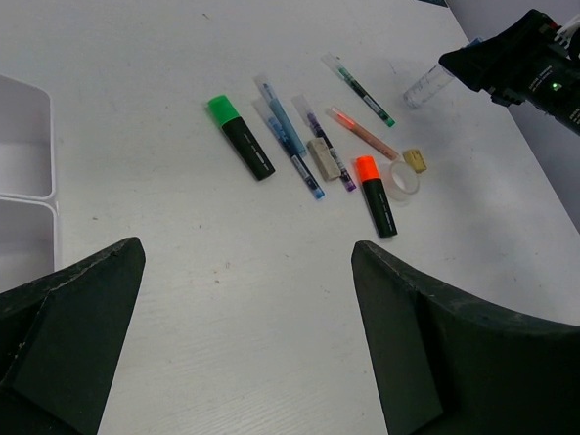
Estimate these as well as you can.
The approach-axis offset between the TCP and the orange-capped highlighter is 23.7 cm.
To bring the tool in line with the orange-capped highlighter, nudge it right.
The range from the camera to the purple pen is 50.0 cm.
